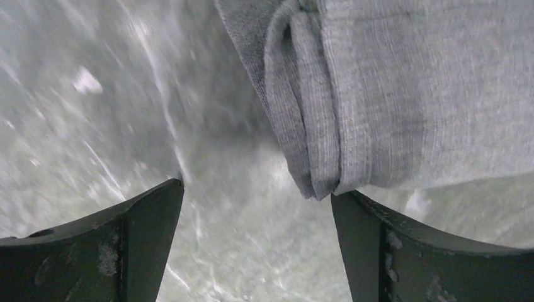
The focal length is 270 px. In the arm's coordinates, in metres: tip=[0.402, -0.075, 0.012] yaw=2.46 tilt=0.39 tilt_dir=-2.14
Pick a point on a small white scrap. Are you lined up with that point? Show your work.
Small white scrap: pixel (85, 84)
Spot straight below the gripper: (255, 181)
Gap right in the picture ≈ -0.078 m
Gap up in the picture ≈ 0.054 m
Picture right, in the arm's axes = (cos(yaw), sin(yaw)) = (cos(2.46), sin(2.46)) = (-0.777, 0.630)
Picture up, in the arm's axes = (-sin(yaw), cos(yaw)) = (-0.630, -0.777)
Move = gap right × picture right + gap up × picture up = -0.078 × (-0.777, 0.630) + 0.054 × (-0.630, -0.777) = (0.027, -0.091) m
Target = tip + move = (0.402, -0.075) + (0.027, -0.091) = (0.429, -0.166) m
Distance to move = √(0.027² + (-0.091)²) = 0.095 m
Lined up (within 0.02 m)? 0.095 ≥ 0.02, so no
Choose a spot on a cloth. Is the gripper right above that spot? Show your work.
Cloth: pixel (391, 78)
Spot straight below the gripper: (255, 181)
Gap right in the picture ≈ 0.053 m
Gap up in the picture ≈ 0.063 m
Picture right, in the arm's axes = (cos(yaw), sin(yaw)) = (cos(2.46), sin(2.46)) = (-0.777, 0.630)
Picture up, in the arm's axes = (-sin(yaw), cos(yaw)) = (-0.630, -0.777)
Move = gap right × picture right + gap up × picture up = 0.053 × (-0.777, 0.630) + 0.063 × (-0.630, -0.777) = (-0.081, -0.016) m
Target = tip + move = (0.402, -0.075) + (-0.081, -0.016) = (0.321, -0.091) m
Distance to move = √((-0.081)² + (-0.016)²) = 0.083 m
Lined up (within 0.02 m)? 0.083 ≥ 0.02, so no
